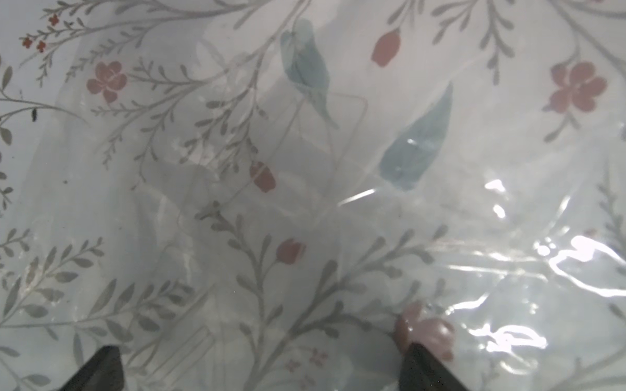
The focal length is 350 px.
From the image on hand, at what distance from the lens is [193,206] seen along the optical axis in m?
0.111

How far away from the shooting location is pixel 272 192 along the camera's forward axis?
0.357 feet

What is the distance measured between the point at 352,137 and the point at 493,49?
44mm

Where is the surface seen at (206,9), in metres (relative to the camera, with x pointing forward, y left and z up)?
(0.109, 0.036, 0.059)

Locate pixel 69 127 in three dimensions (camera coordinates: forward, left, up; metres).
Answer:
(0.114, 0.089, 0.023)

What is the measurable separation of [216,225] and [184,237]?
1.2 centimetres

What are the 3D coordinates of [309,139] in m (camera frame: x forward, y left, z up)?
(0.108, 0.002, 0.017)

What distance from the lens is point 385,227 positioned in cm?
10.7

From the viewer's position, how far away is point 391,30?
0.345 feet

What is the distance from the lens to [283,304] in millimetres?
109

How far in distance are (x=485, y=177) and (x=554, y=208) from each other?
18mm

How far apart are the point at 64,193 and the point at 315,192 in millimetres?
90

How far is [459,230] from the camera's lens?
10.5 centimetres

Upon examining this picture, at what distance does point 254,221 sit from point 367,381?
5.3 cm

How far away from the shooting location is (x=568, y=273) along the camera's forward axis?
0.340 feet

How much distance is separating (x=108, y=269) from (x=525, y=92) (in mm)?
138

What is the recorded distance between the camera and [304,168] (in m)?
0.108

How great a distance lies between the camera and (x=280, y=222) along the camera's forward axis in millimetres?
109
